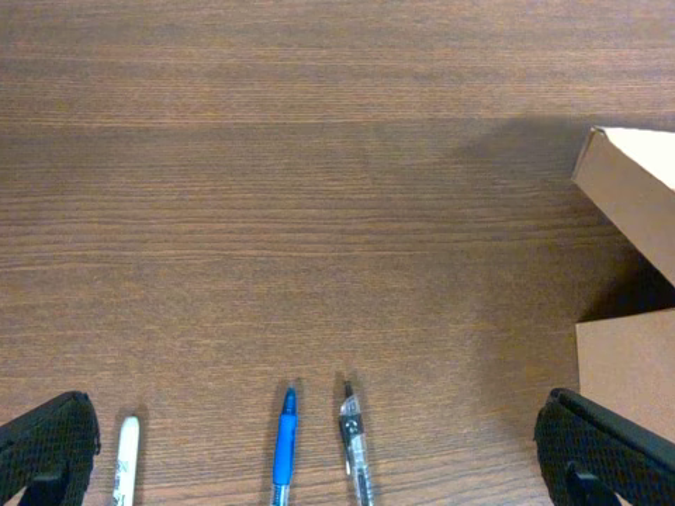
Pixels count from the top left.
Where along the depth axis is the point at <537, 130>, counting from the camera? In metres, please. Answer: 0.359 m
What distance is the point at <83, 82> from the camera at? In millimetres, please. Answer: 342 mm
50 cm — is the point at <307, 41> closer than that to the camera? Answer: Yes
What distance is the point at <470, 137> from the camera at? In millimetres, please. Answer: 353 mm
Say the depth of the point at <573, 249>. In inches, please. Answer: 13.2 in
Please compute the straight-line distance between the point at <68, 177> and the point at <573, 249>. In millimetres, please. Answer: 370 mm
